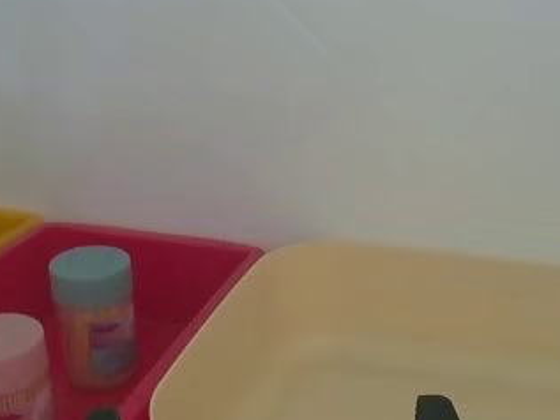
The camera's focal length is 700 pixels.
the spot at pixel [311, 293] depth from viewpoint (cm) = 47
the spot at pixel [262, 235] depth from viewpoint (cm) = 49
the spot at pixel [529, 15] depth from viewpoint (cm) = 40
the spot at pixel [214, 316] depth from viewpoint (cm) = 37
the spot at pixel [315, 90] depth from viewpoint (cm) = 45
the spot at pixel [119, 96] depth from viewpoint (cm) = 49
